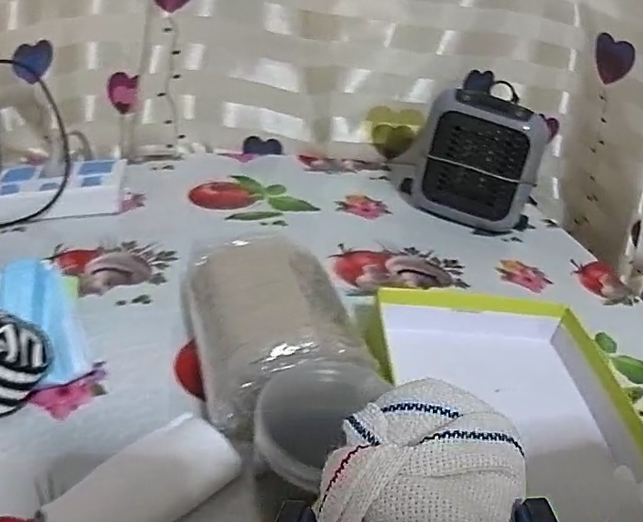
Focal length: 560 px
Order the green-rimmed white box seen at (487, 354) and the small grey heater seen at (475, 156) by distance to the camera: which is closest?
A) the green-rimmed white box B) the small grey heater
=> A
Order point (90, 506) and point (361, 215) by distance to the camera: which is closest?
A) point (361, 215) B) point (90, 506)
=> B
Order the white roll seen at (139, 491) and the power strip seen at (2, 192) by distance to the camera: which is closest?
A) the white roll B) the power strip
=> A
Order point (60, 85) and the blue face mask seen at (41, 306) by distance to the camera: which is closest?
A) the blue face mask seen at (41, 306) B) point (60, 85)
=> A
